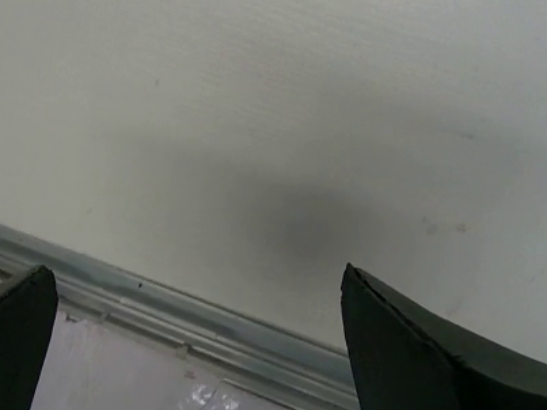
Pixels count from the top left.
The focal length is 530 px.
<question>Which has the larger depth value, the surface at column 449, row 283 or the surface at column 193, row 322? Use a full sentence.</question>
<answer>Measured from the camera, the farther of the surface at column 449, row 283 and the surface at column 193, row 322 is the surface at column 193, row 322.</answer>
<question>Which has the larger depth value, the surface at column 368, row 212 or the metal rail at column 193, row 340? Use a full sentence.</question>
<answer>Measured from the camera, the farther of the surface at column 368, row 212 and the metal rail at column 193, row 340 is the metal rail at column 193, row 340.</answer>
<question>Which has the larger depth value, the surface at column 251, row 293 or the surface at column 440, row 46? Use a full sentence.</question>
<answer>Measured from the camera, the farther of the surface at column 251, row 293 and the surface at column 440, row 46 is the surface at column 251, row 293.</answer>
